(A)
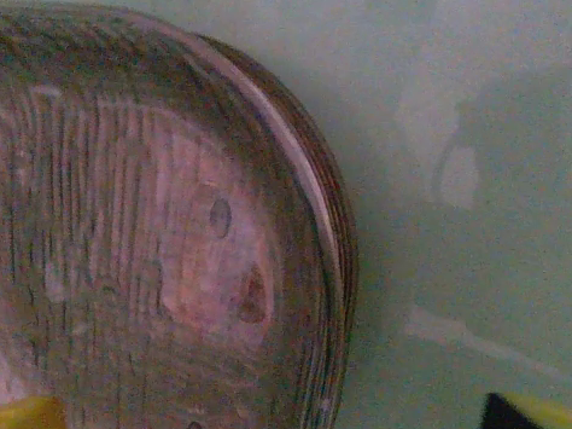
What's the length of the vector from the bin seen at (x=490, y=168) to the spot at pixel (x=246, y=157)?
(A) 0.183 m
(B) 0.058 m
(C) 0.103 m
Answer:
B
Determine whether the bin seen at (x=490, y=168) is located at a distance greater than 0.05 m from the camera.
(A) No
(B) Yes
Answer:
B
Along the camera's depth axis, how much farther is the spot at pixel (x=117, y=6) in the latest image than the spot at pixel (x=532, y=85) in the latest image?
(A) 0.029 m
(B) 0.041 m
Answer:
B
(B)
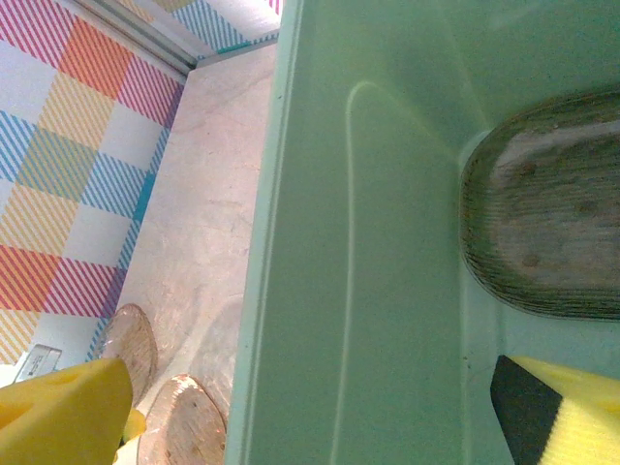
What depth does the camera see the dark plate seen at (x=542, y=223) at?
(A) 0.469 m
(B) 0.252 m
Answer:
B
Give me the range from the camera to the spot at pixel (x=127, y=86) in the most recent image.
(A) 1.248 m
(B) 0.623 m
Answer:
B
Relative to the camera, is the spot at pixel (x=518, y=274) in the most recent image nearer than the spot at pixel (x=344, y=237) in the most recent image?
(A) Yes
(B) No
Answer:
B
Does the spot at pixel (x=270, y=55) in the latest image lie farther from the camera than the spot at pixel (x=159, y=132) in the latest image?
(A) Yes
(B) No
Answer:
B
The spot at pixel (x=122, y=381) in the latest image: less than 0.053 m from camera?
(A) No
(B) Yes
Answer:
A
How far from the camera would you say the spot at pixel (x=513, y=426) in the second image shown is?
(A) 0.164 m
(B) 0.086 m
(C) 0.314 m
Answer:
B
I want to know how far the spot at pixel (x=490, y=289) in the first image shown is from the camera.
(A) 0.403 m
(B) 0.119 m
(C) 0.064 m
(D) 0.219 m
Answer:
B
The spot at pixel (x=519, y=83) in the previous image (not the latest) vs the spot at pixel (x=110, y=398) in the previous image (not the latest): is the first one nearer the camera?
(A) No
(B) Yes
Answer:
B
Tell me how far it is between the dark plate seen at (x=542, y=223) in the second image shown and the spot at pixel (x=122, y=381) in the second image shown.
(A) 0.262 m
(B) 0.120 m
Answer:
A
